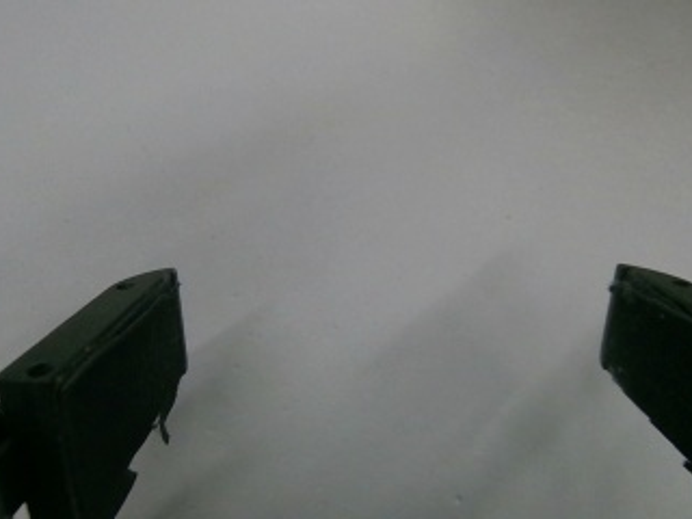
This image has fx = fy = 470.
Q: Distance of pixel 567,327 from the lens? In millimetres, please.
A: 124 millimetres
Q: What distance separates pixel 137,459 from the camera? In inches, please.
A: 4 inches
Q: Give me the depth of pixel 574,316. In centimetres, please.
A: 13 centimetres
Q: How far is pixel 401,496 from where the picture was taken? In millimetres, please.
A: 103 millimetres
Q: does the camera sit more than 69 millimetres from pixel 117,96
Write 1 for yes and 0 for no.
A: 1
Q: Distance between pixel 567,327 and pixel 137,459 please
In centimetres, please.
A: 11 centimetres
